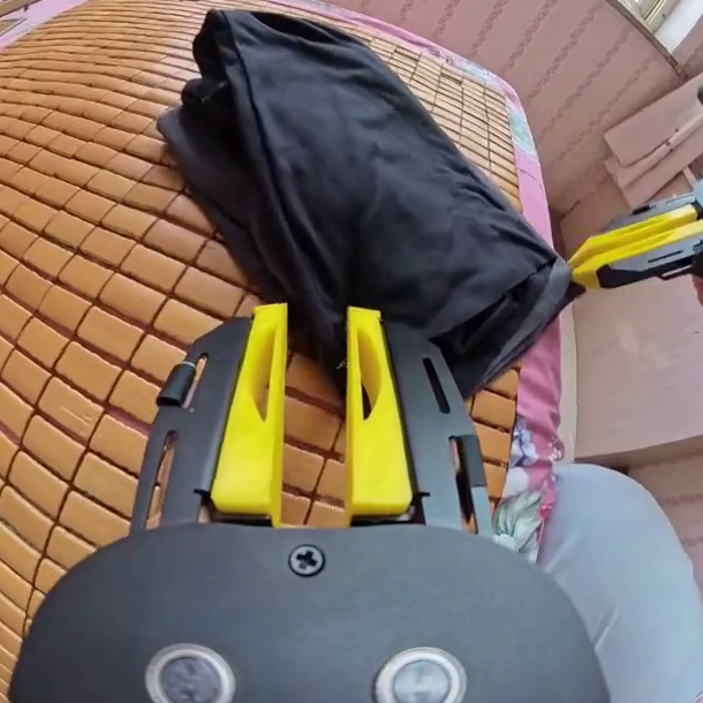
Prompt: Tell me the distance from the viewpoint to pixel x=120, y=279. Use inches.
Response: ~6.6 in

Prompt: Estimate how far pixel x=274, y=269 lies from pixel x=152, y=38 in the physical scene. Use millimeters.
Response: ~410 mm

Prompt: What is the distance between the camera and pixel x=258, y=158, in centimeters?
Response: ~17.8 cm

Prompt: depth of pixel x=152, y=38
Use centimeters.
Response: ~23.7 cm

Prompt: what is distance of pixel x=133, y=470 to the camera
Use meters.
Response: ~0.144 m

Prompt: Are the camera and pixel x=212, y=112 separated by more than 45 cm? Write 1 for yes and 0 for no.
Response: 0

